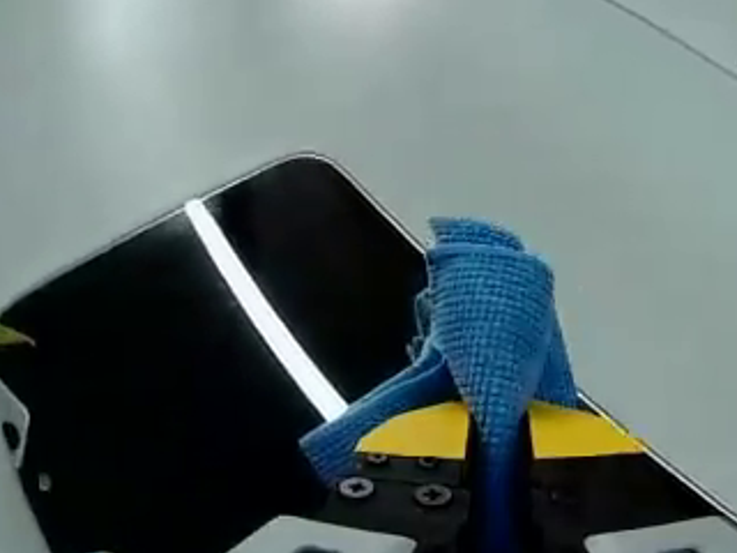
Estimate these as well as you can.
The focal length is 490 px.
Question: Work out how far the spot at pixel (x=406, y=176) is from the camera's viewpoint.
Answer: 192 mm.

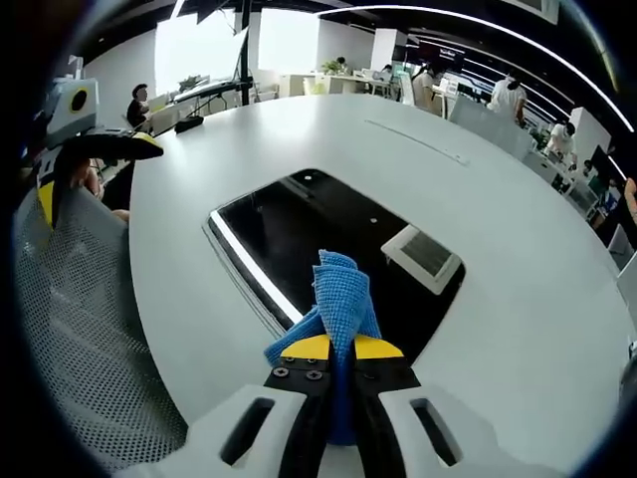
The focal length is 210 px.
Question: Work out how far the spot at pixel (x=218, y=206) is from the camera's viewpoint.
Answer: 214 mm.

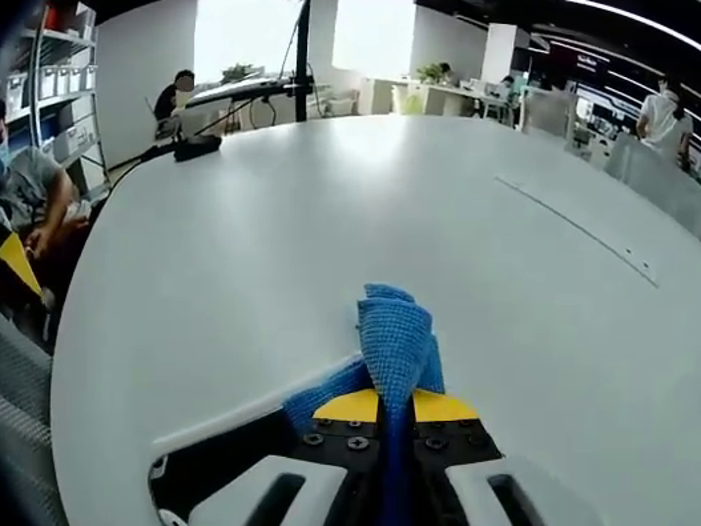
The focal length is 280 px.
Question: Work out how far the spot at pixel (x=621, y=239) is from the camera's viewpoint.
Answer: 264 mm.

